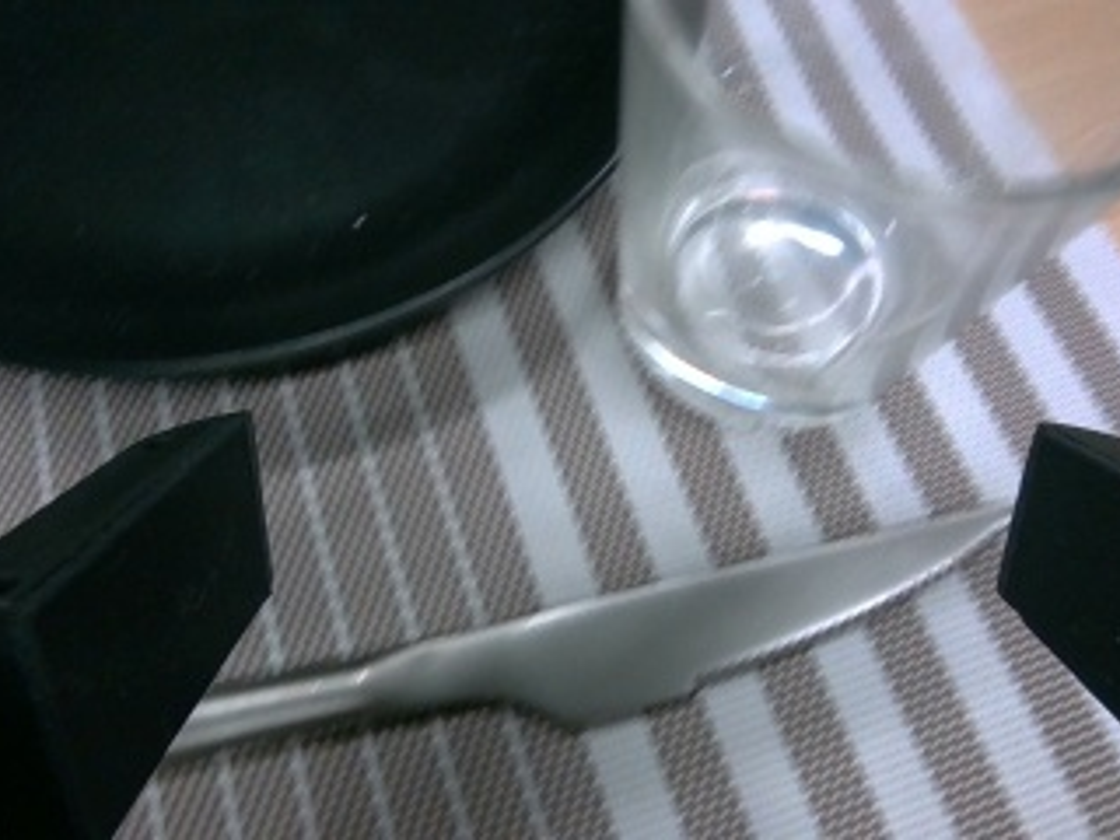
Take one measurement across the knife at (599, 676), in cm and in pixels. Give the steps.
Real size ≈ 2.1 cm
Edge pixels: (582, 604), (610, 720)
Size in the image = √((610 − 582)² + (720 − 604)²) = 119 px
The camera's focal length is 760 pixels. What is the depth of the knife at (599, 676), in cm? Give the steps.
Depth = focal length × real size ÷ size in the image = 760 × 2.1 ÷ 119 = 13.4 cm
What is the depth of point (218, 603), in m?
0.08
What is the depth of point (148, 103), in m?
0.18
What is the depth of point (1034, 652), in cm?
14.3
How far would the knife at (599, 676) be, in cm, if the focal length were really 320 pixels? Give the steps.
Depth = focal length × real size ÷ size in the image = 320 × 2.1 ÷ 119 = 5.6 cm
